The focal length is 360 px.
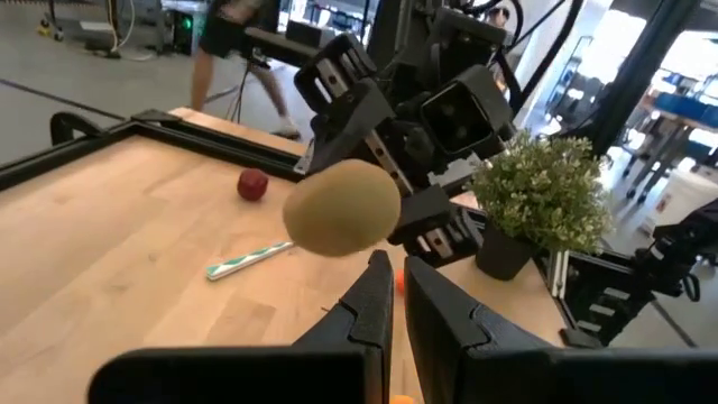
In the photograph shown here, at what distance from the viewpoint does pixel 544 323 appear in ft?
1.58

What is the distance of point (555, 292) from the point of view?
548 millimetres

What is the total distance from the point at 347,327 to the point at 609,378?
4.0 cm

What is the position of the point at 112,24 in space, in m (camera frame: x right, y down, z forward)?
(-2.687, -1.957, 3.874)

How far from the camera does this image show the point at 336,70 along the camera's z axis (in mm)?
252

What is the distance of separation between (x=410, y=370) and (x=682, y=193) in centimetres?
386.3

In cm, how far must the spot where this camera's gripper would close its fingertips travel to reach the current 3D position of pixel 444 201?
14.7

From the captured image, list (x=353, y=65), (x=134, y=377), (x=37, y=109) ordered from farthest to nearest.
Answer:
1. (x=37, y=109)
2. (x=353, y=65)
3. (x=134, y=377)

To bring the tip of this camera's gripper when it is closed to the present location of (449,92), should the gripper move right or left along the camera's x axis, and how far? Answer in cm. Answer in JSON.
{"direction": "right", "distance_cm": 4.8}

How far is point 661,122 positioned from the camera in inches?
147.74

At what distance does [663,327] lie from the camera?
2133 millimetres

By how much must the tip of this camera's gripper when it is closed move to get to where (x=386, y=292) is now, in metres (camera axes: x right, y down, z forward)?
(-0.005, 0.000, -0.029)

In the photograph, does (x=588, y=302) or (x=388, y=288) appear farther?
(x=588, y=302)

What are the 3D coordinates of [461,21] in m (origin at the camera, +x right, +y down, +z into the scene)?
(0.077, -0.142, 0.280)

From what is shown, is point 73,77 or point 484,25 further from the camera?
point 73,77

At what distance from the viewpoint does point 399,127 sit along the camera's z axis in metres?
0.26

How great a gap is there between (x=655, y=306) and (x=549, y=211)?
8.496ft

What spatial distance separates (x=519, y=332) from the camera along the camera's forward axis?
0.06 m

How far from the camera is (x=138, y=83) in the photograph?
3.20m

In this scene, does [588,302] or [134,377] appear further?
[588,302]

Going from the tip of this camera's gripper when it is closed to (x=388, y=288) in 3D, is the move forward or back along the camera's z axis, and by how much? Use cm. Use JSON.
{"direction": "back", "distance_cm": 2.6}

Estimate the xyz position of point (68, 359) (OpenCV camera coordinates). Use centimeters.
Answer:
(-22.8, 12.0, 28.0)

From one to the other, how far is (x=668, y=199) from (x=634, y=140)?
4.017ft

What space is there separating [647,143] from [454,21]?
479.7 cm

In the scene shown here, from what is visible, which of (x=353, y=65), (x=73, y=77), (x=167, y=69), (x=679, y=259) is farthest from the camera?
(x=167, y=69)

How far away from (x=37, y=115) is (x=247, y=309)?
9.298 ft

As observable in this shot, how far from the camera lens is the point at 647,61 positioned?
0.48 meters
